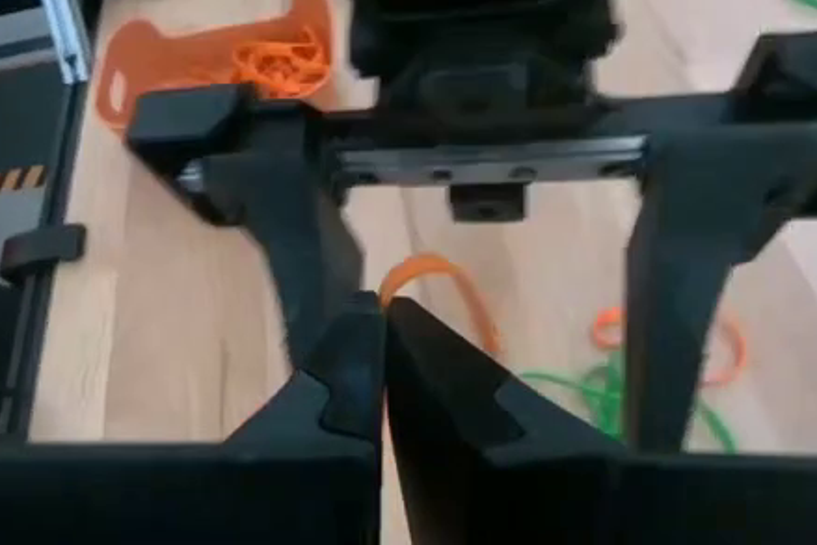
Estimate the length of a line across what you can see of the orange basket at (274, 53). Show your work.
Real size ≈ 15.2 cm
Opposite edges: (101, 72), (330, 47)
Apparent size = √((330 - 101)² + (72 - 47)²) = 230 px
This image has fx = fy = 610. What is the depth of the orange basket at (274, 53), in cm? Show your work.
Depth = focal length × real size / apparent size = 610 × 15.2 / 230 = 40.3 cm
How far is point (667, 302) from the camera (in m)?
0.117
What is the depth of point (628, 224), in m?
0.334
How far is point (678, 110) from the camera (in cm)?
14.0
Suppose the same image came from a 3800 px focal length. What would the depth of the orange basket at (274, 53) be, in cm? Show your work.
Depth = focal length × real size / apparent size = 3800 × 15.2 / 230 = 251.1 cm
